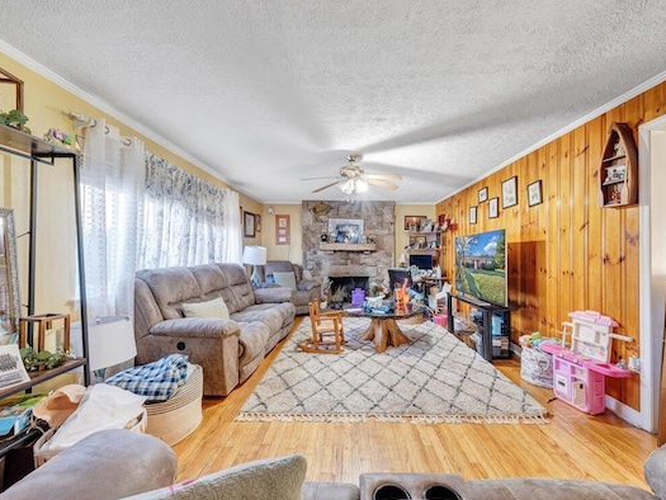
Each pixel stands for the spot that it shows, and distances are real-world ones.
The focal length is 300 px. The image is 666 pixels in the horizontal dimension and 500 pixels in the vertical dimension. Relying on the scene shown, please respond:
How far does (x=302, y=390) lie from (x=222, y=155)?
2.68m

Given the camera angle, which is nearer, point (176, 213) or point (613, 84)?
point (613, 84)

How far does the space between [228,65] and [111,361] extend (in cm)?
197

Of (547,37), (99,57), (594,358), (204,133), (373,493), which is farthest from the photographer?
(204,133)

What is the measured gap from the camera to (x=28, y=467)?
1.45m

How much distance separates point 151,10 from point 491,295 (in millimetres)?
3681

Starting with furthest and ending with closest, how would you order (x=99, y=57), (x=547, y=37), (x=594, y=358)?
(x=594, y=358) → (x=99, y=57) → (x=547, y=37)

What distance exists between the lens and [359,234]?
655 centimetres

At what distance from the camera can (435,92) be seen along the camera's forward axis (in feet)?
6.73

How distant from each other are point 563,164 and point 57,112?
4.03 meters

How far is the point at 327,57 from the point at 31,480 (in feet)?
6.58

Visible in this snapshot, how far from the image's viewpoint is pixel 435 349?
11.6 feet

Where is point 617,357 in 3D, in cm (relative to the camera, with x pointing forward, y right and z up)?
(210, 212, -80)

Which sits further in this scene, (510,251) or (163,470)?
(510,251)

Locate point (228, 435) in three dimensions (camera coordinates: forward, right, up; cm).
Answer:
(204, -68, -124)

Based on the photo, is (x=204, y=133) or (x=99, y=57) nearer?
(x=99, y=57)

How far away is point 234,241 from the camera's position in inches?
195

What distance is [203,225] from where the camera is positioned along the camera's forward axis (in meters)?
4.10

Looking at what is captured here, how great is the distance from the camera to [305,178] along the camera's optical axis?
14.6 ft

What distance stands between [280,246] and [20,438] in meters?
5.35

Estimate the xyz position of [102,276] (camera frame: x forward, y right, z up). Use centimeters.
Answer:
(231, -168, -19)

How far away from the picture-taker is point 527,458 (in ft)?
5.55

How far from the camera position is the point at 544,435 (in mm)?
1895
